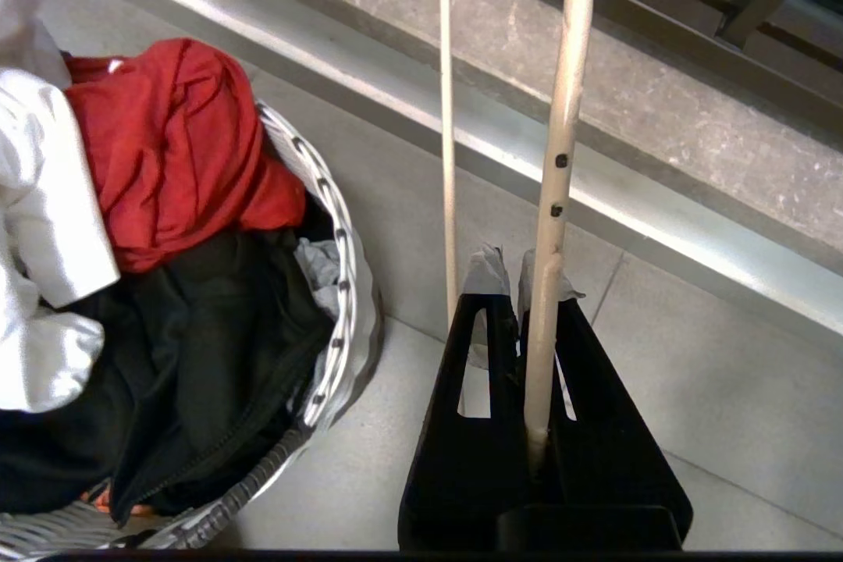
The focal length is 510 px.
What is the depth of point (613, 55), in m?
0.47
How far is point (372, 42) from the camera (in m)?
0.57
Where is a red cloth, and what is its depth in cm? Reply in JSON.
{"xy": [188, 176], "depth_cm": 34.1}
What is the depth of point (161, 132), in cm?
32.9
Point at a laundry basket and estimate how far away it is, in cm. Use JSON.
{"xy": [8, 537], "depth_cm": 33.7}
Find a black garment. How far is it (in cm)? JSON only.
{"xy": [215, 325], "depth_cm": 35.3}
